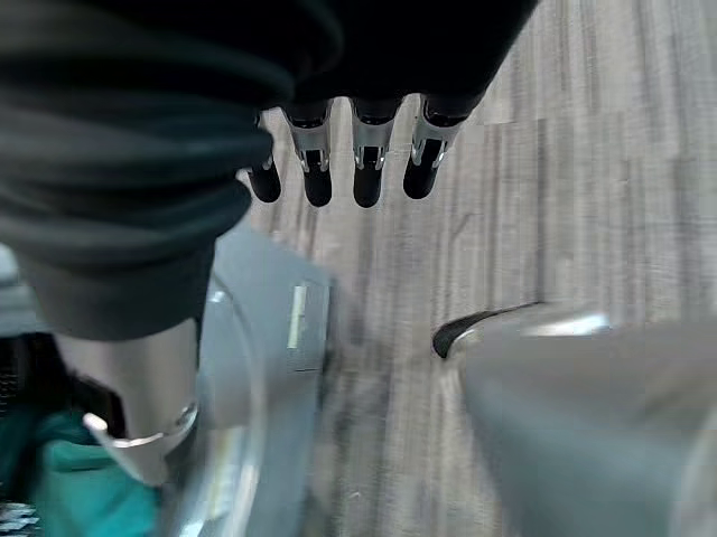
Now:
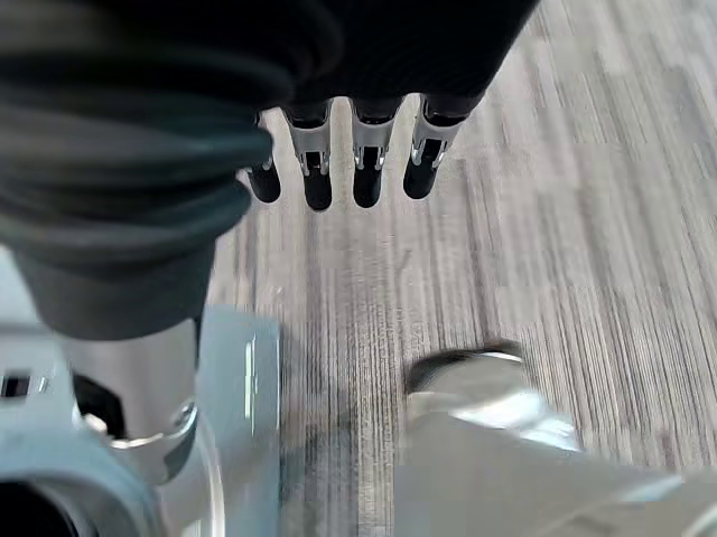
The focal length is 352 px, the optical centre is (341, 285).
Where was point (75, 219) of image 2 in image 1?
on the gripper
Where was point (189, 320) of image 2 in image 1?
on the gripper
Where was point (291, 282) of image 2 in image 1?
[347, 239]
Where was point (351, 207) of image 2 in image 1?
hidden
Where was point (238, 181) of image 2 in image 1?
on the gripper
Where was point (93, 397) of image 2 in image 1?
on the gripper
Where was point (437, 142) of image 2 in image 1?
on the gripper
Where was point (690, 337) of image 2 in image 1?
out of view
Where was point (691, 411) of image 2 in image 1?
out of view
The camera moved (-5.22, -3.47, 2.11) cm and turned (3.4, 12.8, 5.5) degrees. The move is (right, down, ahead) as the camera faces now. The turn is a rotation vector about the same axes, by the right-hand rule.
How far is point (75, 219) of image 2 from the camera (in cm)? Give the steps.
Same point in image 1: it moves with the camera, so can't triangulate
Depth by eye ≈ 5.0 cm
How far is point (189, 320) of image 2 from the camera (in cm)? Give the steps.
Same point in image 1: it moves with the camera, so can't triangulate
Depth by eye ≈ 6.7 cm
